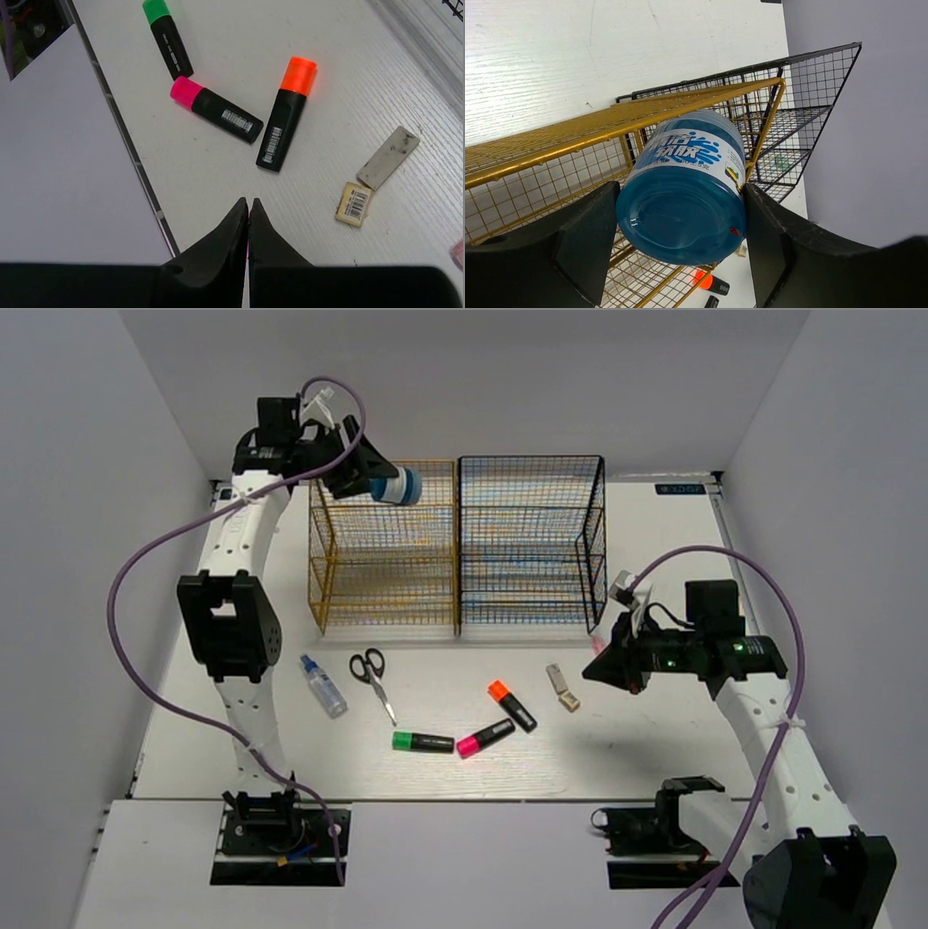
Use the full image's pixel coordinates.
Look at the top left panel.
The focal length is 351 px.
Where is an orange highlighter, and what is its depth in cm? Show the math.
Location: (284, 118)
Edge pixels: (264, 169), (306, 59)
Size in the image = √((306 - 264)² + (169 - 59)²) = 118 px
Actual size ≈ 10.6 cm
Depth = focal length · actual size / size in the image = 351 · 10.6 / 118 = 31.5 cm
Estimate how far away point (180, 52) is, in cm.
36.9
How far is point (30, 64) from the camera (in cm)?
46.4
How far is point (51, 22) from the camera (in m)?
0.455
